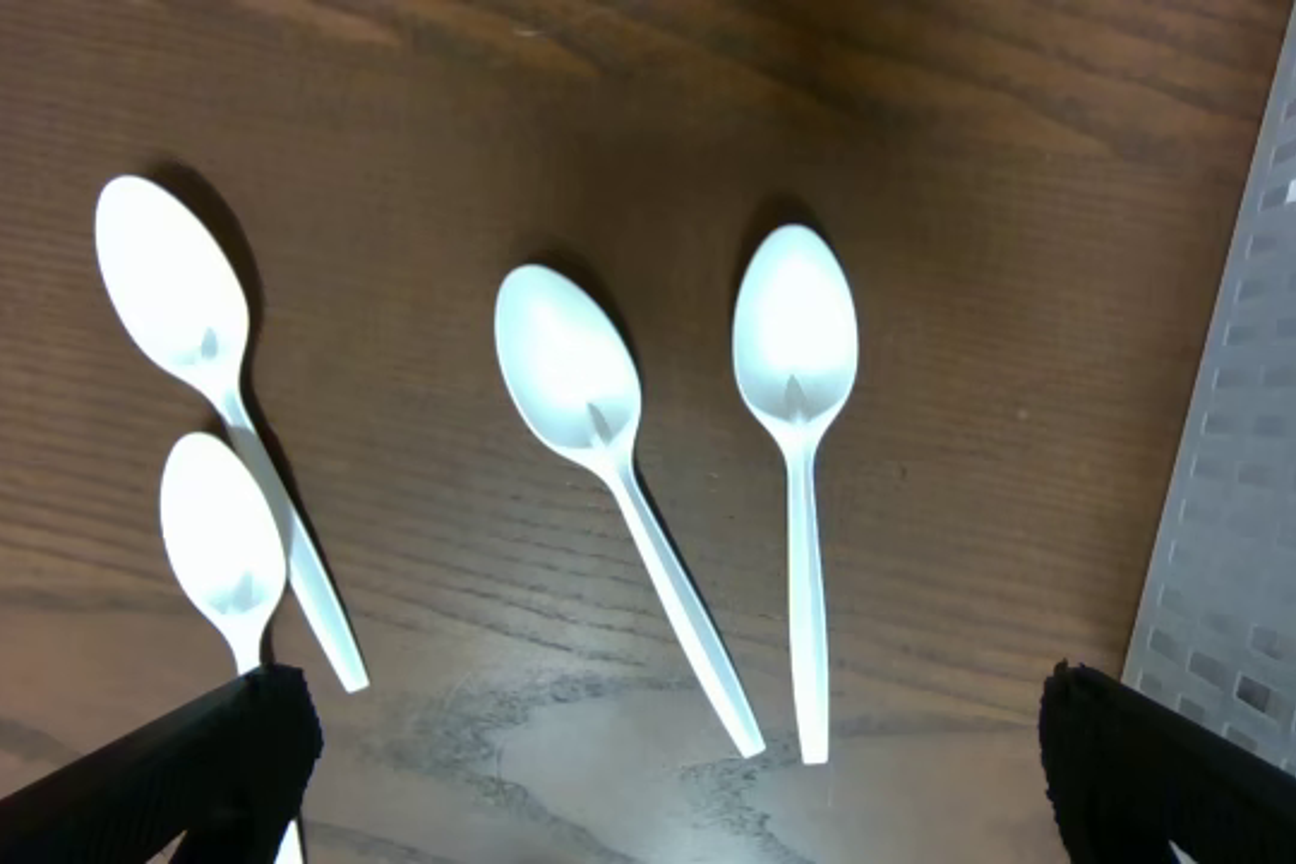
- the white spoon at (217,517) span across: 4 cm
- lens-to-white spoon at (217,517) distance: 24 cm
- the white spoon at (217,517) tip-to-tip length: 6 cm
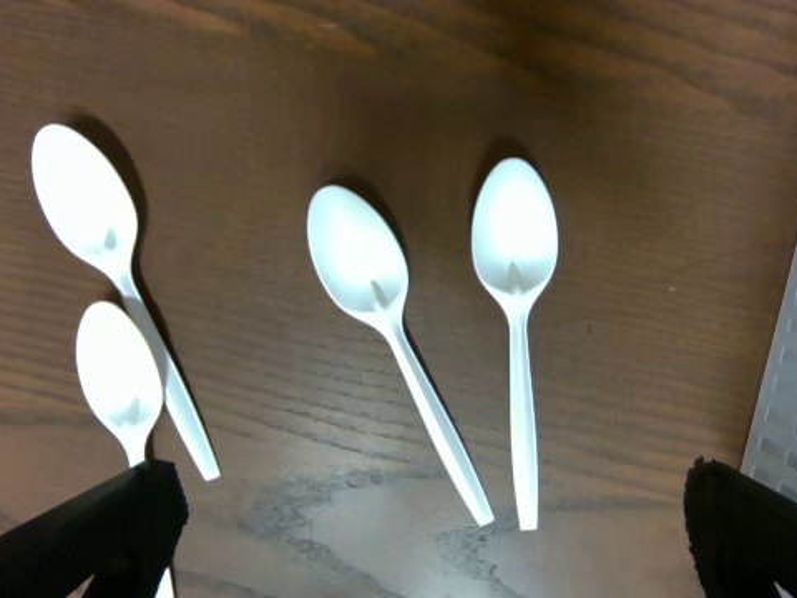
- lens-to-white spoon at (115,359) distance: 24 cm
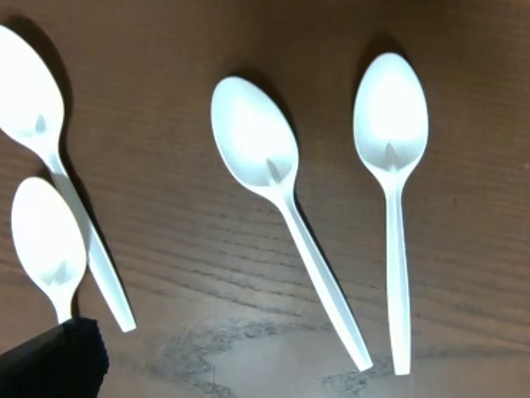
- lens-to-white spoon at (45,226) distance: 24 cm
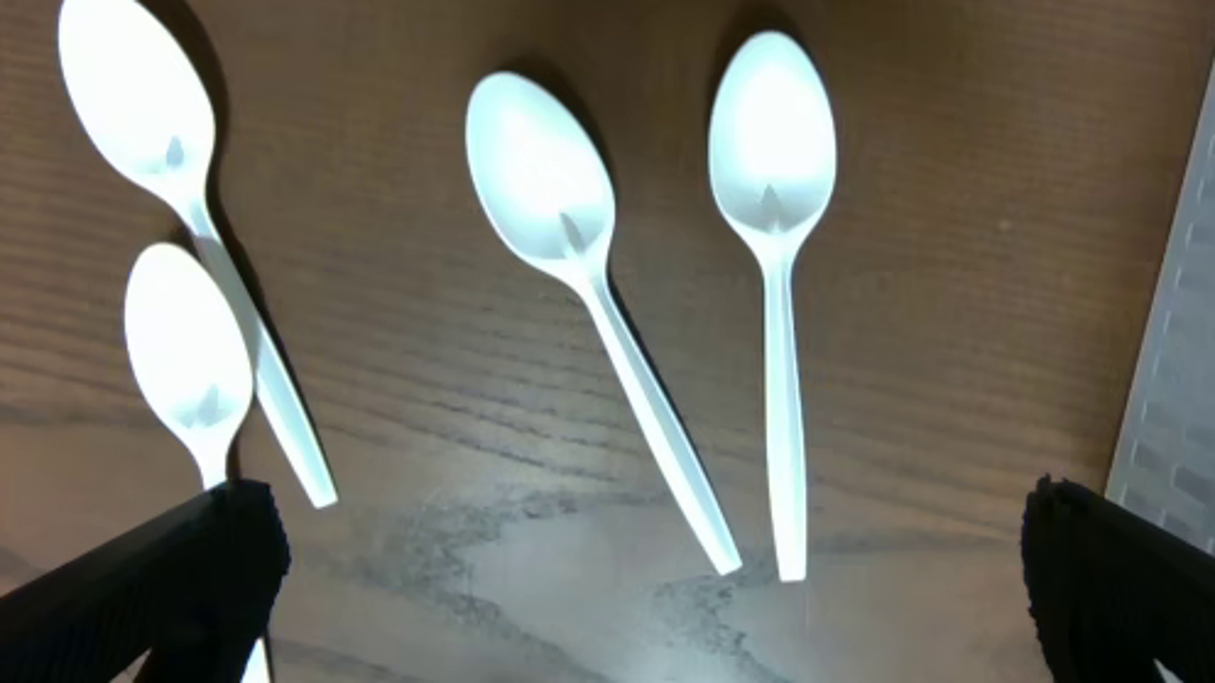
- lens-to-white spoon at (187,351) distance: 24 cm
